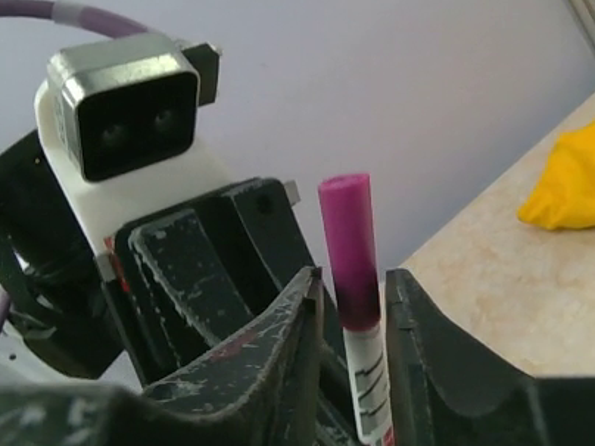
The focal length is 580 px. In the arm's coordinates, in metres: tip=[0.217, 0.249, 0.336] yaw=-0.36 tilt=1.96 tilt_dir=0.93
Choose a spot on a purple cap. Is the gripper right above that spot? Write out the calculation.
Purple cap: pixel (346, 193)
Spot straight below the gripper: below the image
Offset right in the image ≈ 0.013 m
Offset up in the image ≈ -0.010 m, ignoring height (the point only appears above the landing spot because of the viewpoint)
Image right, in the arm's axes = (cos(yaw), sin(yaw)) = (cos(-0.36), sin(-0.36)) = (0.936, -0.352)
Image up, in the arm's axes = (-sin(yaw), cos(yaw)) = (0.352, 0.936)
Move = offset right · image right + offset up · image up = 0.013 · (0.936, -0.352) + (-0.010) · (0.352, 0.936) = (0.009, -0.014) m
New position = tip + move = (0.217, 0.249) + (0.009, -0.014) = (0.226, 0.235) m
Distance to move = √(0.009² + (-0.014)²) = 0.017 m
Lined up (within 0.02 m)? 0.017 < 0.02, so yes
